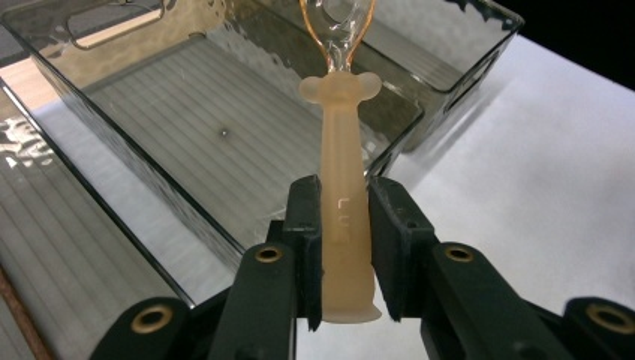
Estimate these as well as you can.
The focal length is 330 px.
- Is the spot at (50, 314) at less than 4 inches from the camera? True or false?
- False
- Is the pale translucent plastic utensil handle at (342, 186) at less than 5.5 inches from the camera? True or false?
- True
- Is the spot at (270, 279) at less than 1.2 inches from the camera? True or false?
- False
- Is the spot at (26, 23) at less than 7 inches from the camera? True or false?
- False
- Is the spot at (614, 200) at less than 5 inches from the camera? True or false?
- False
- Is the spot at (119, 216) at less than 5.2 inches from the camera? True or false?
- False
